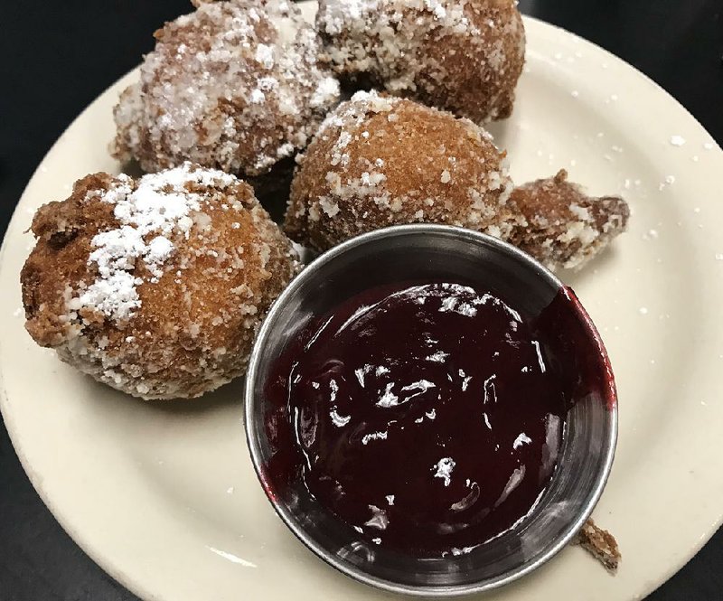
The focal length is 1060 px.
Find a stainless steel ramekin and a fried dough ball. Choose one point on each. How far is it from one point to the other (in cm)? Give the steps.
Stainless steel ramekin: at (421, 265), depth ~ 19.8 cm
Fried dough ball: at (154, 280), depth ~ 19.1 cm
Difference across the image ~ 4.9 cm
Depth difference = 19.8 - 19.1 = 0.7 cm
Distance = sqrt(difference across the image**2 + depth difference**2) = sqrt(4.9**2 + 0.7**2) = 4.9 cm
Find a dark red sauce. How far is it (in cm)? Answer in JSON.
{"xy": [429, 411], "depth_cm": 18.1}
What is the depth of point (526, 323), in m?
0.19
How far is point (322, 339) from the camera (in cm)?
19.2
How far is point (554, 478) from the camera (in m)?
0.18
